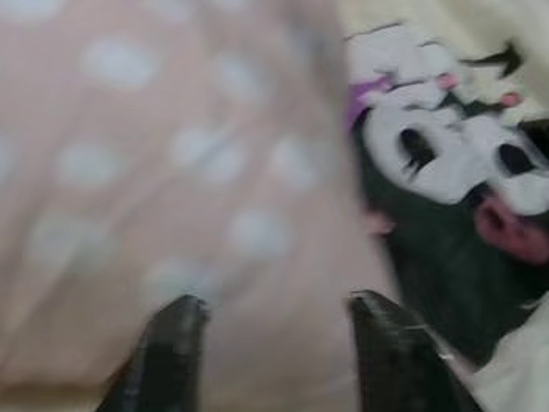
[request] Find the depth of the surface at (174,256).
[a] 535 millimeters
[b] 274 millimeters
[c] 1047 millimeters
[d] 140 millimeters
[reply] d
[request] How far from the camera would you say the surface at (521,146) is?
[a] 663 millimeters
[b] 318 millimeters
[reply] b
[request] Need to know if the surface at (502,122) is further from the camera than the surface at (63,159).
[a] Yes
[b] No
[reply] a
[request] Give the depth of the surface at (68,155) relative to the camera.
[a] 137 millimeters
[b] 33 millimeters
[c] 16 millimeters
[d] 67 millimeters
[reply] a
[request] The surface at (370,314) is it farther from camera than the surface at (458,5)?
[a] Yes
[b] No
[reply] b
